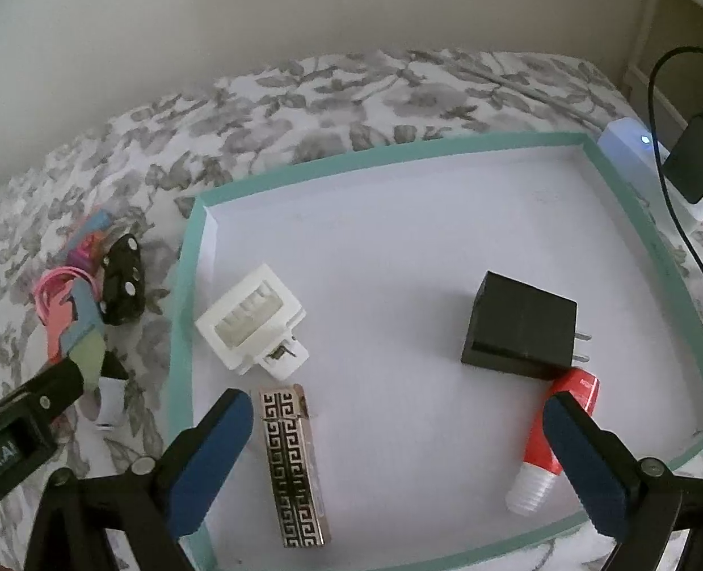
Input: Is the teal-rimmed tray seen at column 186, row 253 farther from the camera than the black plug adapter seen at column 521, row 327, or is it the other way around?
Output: the teal-rimmed tray
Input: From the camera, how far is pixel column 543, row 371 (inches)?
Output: 5.9 in
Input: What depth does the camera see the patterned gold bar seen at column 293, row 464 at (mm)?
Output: 148 mm
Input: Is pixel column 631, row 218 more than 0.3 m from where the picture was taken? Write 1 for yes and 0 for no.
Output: 0
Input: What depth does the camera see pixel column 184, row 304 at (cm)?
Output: 19.1 cm
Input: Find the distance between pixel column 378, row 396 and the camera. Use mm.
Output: 172 mm
